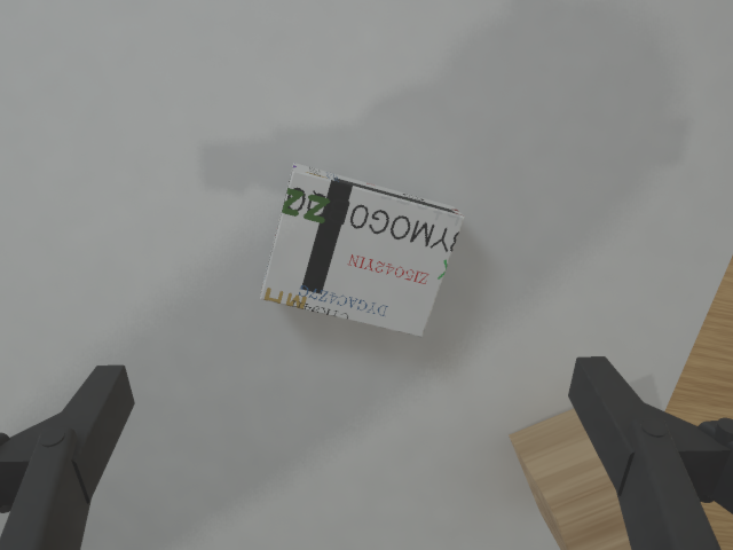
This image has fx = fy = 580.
**Question:** Which one is more in the foreground, point (269, 529) or point (91, 254)? Format: JSON
**Answer:** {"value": "point (91, 254)"}

**Question:** From the camera, how far is the block located at (570, 485) (millimeters)? Format: JSON
**Answer:** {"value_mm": 260}

**Question:** Say which is more distant from the camera: point (146, 123) or point (380, 521). Format: JSON
**Answer:** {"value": "point (380, 521)"}

**Question:** Ranking point (188, 503) and point (250, 158) by distance from the camera, which comes out farther? Format: JSON
**Answer:** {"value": "point (188, 503)"}

